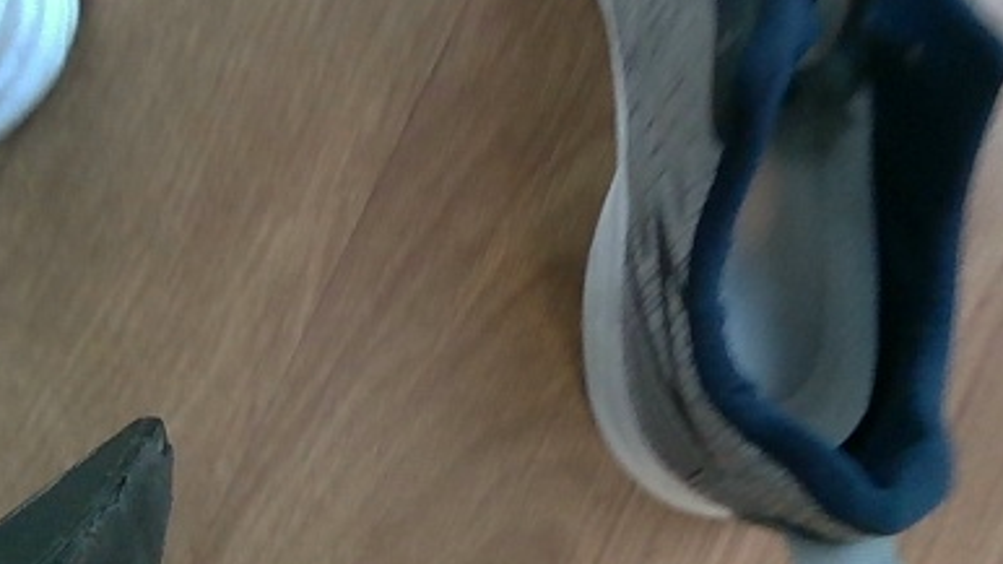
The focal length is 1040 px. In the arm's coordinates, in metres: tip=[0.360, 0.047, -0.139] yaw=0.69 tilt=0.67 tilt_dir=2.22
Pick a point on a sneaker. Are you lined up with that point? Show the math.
Sneaker: pixel (809, 232)
Where the gripper would land if it went straight down: (521, 403)
Gap right in the image ≈ 0.064 m
Gap up in the image ≈ 0.041 m
Image right, in the arm's axes = (cos(yaw), sin(yaw)) = (cos(0.69), sin(0.69)) = (0.771, 0.637)
Image up, in the arm's axes = (-sin(yaw), cos(yaw)) = (-0.637, 0.771)
Move = gap right * image right + gap up * image up = 0.064 * (0.771, 0.637) + 0.041 * (-0.637, 0.771) = (0.023, 0.072) m
Target = tip + move = (0.360, 0.047) + (0.023, 0.072) = (0.383, 0.119) m
Length of the move = sqrt(0.023^2 + 0.072^2) = 0.076 m
Lined up (within 0.02 m)? 0.076 >= 0.02, so no
